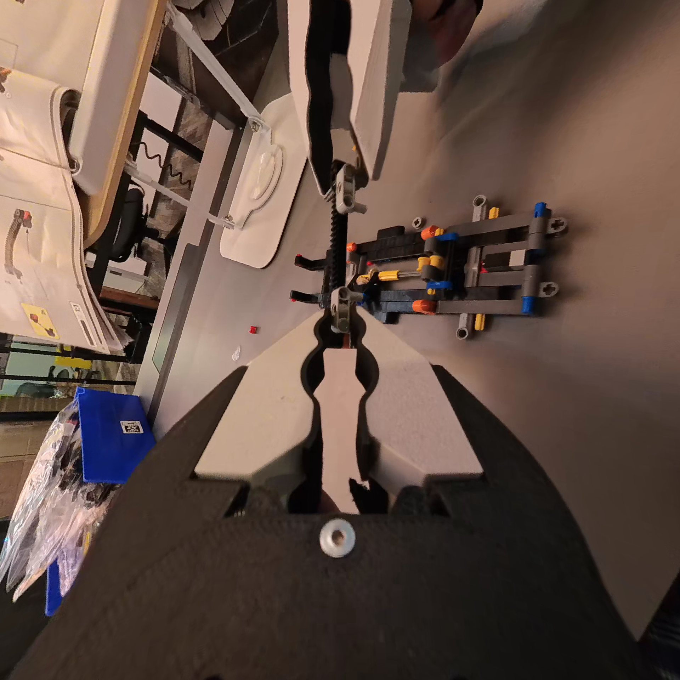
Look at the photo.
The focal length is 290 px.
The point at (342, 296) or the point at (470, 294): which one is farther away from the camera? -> That's the point at (470, 294).
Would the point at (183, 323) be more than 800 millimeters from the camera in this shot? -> No.
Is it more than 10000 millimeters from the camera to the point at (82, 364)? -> No.
